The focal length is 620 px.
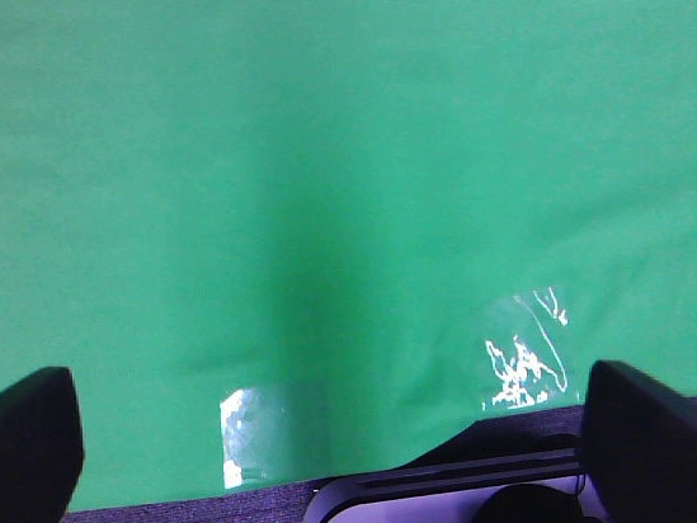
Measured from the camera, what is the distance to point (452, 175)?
383 mm

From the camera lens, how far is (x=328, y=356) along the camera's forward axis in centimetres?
36.3

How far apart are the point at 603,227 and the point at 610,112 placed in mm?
74

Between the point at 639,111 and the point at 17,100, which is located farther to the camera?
the point at 639,111

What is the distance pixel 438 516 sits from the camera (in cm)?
73.6

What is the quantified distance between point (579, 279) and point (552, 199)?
0.051m

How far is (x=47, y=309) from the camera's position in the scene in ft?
1.136

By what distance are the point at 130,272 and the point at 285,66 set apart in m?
0.152

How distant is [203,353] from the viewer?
354mm

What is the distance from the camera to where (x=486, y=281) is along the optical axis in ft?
1.245

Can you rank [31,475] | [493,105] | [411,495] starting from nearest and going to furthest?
[31,475], [493,105], [411,495]

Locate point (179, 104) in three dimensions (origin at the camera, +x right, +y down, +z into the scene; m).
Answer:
(-0.100, -0.092, 0.366)

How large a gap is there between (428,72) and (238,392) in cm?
22.3

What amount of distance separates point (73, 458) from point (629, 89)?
0.393 m

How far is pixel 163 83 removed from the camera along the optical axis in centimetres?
36.7

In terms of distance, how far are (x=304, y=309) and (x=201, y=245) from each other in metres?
0.070

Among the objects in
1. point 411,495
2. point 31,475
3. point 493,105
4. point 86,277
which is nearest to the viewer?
point 31,475

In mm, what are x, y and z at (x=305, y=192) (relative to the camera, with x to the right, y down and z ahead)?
(-26, -41, 371)

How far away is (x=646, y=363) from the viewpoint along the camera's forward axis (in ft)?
1.284

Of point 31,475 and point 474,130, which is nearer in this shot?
point 31,475

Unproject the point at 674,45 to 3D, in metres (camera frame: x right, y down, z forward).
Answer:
(0.209, -0.139, 0.408)

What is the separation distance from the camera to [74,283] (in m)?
0.349

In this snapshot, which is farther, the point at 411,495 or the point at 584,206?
the point at 411,495
